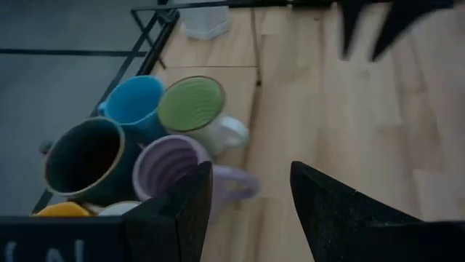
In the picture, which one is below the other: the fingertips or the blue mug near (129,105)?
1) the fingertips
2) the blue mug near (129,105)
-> 1
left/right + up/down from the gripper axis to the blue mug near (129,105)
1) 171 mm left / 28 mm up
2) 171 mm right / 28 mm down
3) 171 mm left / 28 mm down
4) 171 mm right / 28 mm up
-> 3
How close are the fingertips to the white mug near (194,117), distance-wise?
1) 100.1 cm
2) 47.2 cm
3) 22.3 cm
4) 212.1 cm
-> 3
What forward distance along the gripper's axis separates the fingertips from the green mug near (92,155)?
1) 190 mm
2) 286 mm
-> 1
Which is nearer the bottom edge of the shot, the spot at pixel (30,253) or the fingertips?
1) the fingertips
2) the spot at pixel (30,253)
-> 2
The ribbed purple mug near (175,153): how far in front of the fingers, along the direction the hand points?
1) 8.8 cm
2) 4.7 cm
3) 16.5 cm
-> 3
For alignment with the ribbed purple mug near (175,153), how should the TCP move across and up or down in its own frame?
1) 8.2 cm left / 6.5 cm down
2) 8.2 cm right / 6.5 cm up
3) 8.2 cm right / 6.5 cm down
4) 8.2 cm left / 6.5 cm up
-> 1
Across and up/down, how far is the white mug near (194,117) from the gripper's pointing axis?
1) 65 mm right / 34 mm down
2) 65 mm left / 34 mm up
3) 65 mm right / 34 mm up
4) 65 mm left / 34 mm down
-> 4
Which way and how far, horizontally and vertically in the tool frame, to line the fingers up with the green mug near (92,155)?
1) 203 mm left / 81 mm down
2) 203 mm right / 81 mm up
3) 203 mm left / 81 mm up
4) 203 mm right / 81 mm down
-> 1
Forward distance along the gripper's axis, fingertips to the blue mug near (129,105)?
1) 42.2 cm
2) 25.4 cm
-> 2
